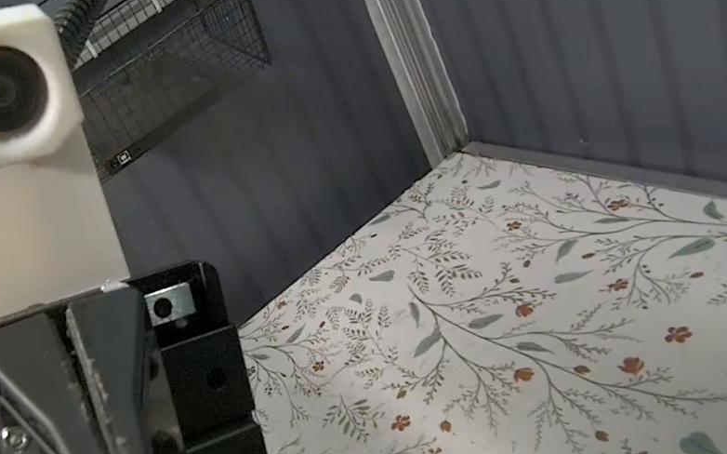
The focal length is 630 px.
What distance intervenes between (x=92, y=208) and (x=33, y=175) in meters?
0.020

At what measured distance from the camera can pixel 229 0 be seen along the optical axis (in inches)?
28.35

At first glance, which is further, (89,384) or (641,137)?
(641,137)

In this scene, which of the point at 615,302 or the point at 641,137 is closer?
the point at 615,302

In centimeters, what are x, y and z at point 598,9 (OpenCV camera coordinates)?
(20.7, -19.1, 68.1)

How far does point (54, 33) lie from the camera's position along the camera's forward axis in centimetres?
14.0

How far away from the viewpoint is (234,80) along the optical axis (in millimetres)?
636

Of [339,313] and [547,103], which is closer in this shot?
[339,313]

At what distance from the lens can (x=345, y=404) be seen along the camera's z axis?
609mm

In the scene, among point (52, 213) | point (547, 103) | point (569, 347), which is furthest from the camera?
point (547, 103)

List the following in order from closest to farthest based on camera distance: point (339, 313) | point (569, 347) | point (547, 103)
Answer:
point (569, 347), point (339, 313), point (547, 103)

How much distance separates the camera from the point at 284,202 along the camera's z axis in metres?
0.863

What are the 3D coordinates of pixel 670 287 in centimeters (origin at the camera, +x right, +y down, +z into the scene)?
(23.3, 4.7, 58.4)

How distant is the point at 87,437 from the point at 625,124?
715 mm

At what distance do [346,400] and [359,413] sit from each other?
0.075 feet

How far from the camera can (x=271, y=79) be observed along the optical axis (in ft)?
2.679

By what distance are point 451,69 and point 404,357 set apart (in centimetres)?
42.0

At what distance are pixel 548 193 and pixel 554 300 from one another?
6.52 inches

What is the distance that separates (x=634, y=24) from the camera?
666mm

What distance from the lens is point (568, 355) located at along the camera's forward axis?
0.564m

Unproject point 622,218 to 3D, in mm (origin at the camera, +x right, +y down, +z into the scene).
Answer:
(228, -6, 672)

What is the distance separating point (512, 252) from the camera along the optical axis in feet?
2.280

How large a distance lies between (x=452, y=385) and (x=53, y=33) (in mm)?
495
